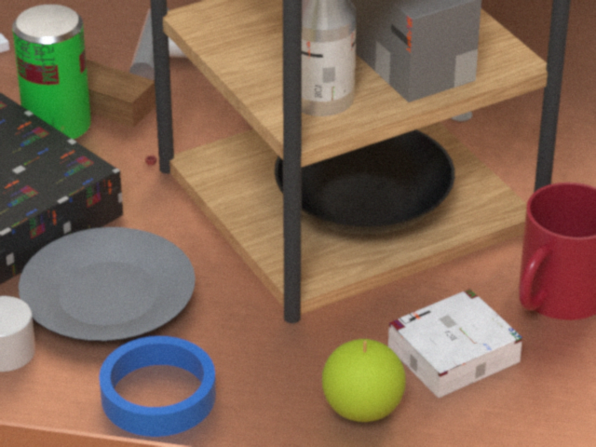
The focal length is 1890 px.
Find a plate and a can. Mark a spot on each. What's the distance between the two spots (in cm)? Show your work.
Plate: pixel (107, 283), depth: about 165.5 cm
Can: pixel (53, 67), depth: about 176.6 cm
Offset in the image plane: about 20.8 cm
Depth offset = 176.6 - 165.5 = 11.1 cm
Straight-line distance = sqrt(offset in the image plane^2 + depth offset^2) = sqrt(20.8^2 + 11.1^2) = 23.6 cm
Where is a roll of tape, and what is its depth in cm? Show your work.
Pixel: (164, 415)
Edge pixels: (100, 389), (214, 383)
Size in pixels = sqrt((214 - 100)^2 + (389 - 383)^2) = 114 px
Real size: about 9.1 cm
Depth = focal length * real size / size in pixels = 1890 * 9.1 / 114 = 150.9 cm
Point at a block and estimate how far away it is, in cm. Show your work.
Pixel: (119, 94)
Edge pixels: (109, 119), (124, 71)
Size in pixels = sqrt((124 - 109)^2 + (119 - 71)^2) = 50 px
Real size: about 5.2 cm
Depth = focal length * real size / size in pixels = 1890 * 5.2 / 50 = 196.6 cm
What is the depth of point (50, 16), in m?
1.778
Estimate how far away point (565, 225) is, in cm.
165.7
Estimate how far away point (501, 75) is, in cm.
160.9
